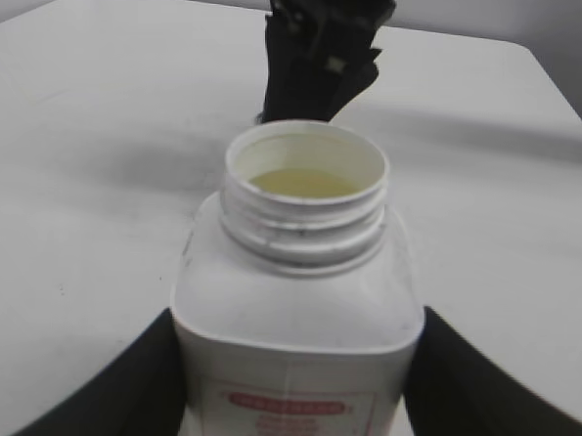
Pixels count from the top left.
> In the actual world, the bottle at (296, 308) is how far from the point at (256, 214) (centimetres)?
around 2.0 centimetres
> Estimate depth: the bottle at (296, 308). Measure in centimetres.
around 9.6 centimetres
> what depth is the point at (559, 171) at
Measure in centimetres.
around 36.0 centimetres
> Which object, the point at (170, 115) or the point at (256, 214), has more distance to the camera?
the point at (170, 115)
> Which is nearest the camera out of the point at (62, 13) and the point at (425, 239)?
the point at (425, 239)
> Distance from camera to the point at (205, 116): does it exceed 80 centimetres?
no
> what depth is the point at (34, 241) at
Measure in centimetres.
around 25.4 centimetres
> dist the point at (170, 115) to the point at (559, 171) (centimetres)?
around 29.6 centimetres
